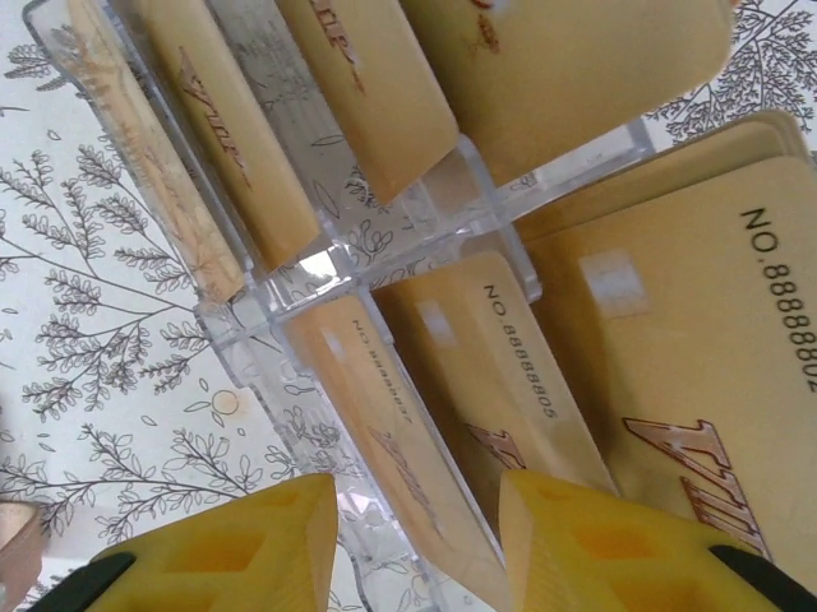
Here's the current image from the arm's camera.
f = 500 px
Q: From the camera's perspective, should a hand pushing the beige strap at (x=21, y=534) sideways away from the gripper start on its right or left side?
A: right
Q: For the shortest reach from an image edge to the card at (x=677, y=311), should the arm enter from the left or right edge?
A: right
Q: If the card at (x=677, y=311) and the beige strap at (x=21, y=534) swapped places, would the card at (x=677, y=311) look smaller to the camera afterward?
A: yes
